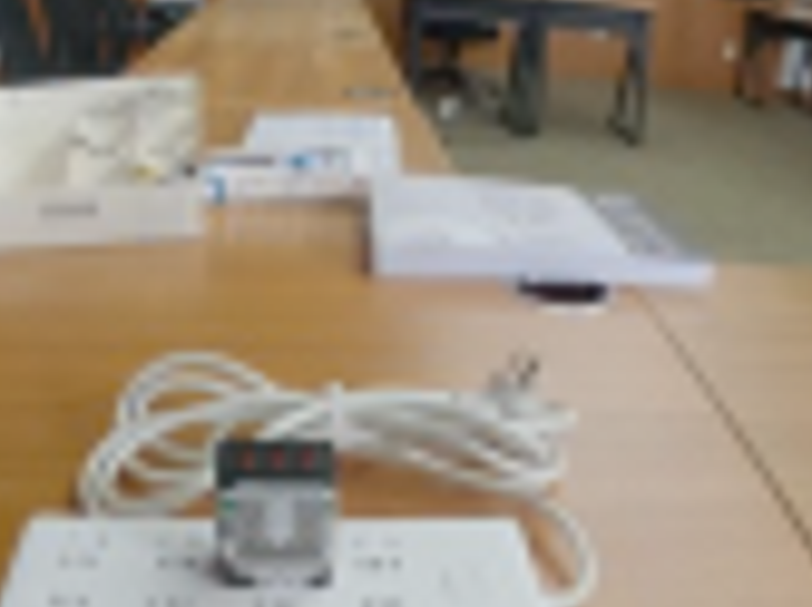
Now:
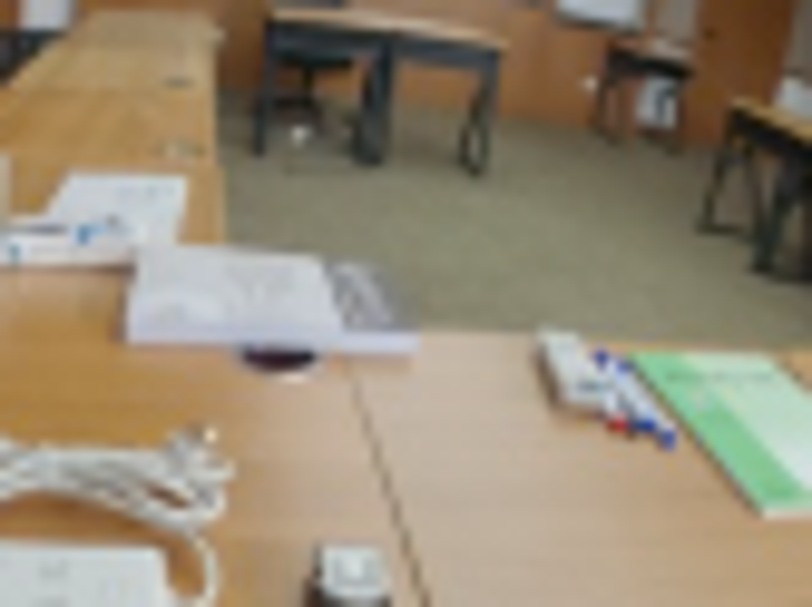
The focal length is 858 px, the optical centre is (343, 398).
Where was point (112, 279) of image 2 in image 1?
[340, 212]
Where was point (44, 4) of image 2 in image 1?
out of view
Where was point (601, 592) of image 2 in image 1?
out of view
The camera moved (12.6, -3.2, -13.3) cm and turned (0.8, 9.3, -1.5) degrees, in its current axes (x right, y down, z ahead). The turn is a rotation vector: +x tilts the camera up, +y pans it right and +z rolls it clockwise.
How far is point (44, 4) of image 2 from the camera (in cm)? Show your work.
In image 1: out of view, so can't triangulate
Depth by eye ≈ 522.9 cm
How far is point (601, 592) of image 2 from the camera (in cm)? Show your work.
In image 1: out of view, so can't triangulate
Depth by eye ≈ 57.4 cm
